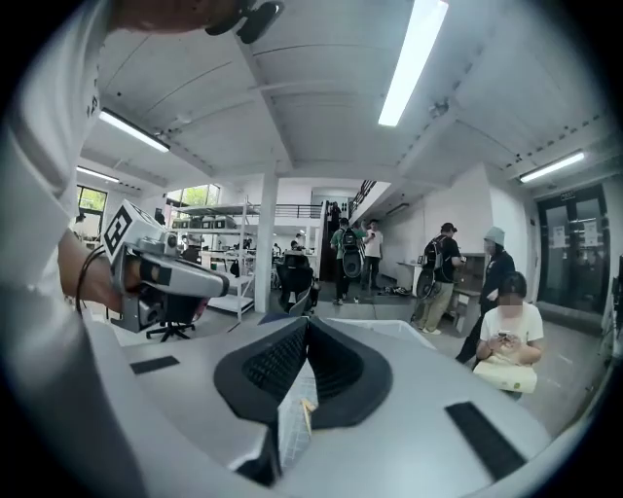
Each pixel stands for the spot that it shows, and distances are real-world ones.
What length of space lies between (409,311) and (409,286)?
3.422ft

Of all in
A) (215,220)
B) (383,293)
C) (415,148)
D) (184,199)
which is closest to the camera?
(415,148)

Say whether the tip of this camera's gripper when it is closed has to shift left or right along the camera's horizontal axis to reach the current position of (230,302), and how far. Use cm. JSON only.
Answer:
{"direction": "left", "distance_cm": 136.3}

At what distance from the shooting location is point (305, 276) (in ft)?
6.151

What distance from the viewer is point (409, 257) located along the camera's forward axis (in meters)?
3.577

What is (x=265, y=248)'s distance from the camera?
8.214ft

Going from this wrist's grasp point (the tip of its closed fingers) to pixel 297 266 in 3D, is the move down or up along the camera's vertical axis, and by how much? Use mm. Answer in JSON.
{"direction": "down", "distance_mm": 196}

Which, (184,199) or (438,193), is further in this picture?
(184,199)

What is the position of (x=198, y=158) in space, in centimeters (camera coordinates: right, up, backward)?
(-215.5, 175.4, -219.9)

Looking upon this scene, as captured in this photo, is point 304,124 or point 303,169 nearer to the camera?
point 304,124

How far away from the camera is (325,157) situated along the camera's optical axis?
237.5cm

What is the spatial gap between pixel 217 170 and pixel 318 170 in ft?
7.395

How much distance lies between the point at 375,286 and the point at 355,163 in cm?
287.6

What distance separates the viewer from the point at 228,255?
2159 millimetres

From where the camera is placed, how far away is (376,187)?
3345 mm

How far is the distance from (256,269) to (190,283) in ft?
8.337

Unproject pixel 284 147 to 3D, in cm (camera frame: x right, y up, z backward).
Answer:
(-35.3, 151.5, -194.8)

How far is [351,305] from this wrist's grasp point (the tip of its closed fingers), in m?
2.715

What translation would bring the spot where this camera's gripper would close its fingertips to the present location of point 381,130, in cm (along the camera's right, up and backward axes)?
(100.0, 164.3, -145.1)

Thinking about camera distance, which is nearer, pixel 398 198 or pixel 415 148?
pixel 415 148

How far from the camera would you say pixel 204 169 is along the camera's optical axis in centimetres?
252.0

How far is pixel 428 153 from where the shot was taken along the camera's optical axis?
163.1 centimetres

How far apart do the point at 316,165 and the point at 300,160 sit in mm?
333

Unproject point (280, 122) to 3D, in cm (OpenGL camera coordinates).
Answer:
(-36.3, 167.0, -157.9)

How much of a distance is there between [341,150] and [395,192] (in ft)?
6.506

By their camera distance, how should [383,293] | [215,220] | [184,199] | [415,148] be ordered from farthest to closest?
[184,199] → [383,293] → [215,220] → [415,148]

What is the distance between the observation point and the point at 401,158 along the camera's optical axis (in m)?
2.036
